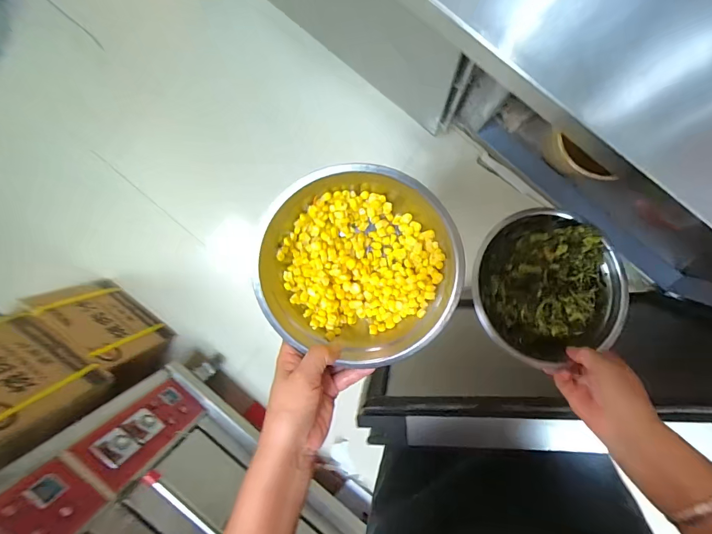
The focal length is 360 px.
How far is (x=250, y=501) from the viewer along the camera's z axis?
0.299 meters

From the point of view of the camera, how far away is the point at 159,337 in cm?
133.1

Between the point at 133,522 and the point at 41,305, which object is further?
the point at 41,305

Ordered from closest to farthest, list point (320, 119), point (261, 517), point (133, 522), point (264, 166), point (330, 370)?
point (261, 517)
point (330, 370)
point (133, 522)
point (264, 166)
point (320, 119)

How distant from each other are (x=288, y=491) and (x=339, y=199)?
0.261m

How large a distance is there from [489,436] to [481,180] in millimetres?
809

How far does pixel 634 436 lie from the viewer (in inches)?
13.11

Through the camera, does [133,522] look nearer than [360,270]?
No

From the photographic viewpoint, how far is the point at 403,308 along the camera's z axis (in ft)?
1.192

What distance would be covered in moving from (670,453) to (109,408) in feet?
3.951

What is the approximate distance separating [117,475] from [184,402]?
10.45 inches

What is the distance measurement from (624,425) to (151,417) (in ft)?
3.619

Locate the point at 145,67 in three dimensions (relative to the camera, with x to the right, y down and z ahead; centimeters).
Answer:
(-70.4, -66.7, 121.0)

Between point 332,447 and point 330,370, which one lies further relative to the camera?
point 332,447

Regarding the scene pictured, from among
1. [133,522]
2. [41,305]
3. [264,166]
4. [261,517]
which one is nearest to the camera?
[261,517]

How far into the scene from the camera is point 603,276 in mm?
448

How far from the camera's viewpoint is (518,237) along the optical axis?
1.412 feet

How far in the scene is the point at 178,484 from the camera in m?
1.022

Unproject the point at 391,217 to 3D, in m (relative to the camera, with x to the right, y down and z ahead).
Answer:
(0.035, -0.049, 0.358)

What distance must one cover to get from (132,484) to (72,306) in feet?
1.945

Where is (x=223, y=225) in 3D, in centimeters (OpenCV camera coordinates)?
(-53.8, -16.9, 147.1)

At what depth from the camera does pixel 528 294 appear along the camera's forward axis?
0.431 meters

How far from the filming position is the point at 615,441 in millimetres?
346
